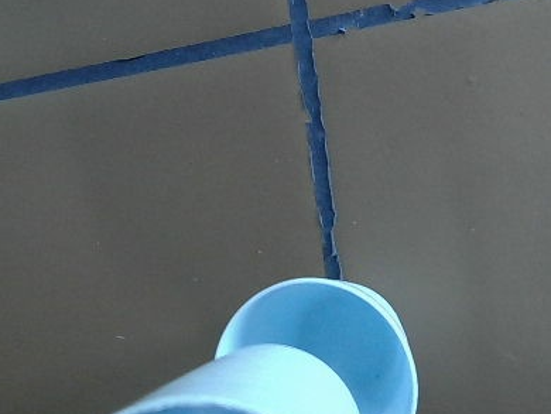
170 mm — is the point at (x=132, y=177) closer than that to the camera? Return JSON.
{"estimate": false}
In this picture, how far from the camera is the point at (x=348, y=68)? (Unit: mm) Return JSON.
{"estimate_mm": 327}
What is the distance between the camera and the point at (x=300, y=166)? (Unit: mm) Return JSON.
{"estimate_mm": 334}
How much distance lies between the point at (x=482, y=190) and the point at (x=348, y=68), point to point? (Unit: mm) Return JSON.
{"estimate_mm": 90}
